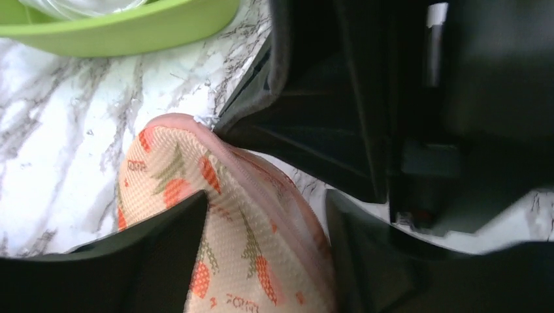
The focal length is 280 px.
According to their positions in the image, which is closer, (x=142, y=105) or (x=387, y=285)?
(x=387, y=285)

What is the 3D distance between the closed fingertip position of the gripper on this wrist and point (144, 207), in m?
0.075

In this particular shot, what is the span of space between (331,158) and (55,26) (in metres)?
0.264

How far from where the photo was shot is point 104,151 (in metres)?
0.290

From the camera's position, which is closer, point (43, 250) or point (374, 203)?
point (374, 203)

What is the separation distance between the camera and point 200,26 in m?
0.265

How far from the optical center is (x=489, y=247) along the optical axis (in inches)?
8.85

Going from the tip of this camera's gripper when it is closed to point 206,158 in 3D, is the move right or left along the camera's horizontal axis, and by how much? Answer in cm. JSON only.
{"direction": "left", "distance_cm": 2.4}

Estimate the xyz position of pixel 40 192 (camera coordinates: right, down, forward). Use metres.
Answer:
(-0.248, 0.034, 0.291)

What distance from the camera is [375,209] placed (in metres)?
0.239

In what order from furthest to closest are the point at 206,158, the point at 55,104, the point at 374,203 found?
the point at 55,104 > the point at 206,158 > the point at 374,203

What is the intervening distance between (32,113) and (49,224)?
12.9cm

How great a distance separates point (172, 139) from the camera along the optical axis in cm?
13.3

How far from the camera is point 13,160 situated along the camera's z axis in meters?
0.303

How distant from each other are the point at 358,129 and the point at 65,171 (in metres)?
0.321

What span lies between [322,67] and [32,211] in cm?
35.7

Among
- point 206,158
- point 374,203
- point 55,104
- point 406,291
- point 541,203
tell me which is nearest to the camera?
point 406,291

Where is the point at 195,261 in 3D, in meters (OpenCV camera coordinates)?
(-0.037, 0.044, 0.124)

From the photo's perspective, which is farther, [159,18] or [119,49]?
[119,49]

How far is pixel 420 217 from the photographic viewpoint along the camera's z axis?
0.077 metres

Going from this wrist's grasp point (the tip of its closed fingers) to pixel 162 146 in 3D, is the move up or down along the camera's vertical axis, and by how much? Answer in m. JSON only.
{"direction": "up", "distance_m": 0.025}

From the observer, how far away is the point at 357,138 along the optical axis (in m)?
0.090

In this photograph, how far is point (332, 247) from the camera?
129 mm

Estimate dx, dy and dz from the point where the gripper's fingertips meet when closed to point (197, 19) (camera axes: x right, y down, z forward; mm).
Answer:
(-66, -144, 101)

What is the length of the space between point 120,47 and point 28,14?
0.113 metres

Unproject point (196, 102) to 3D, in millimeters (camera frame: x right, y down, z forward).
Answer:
(-84, -59, 287)

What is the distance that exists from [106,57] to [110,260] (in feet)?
1.074
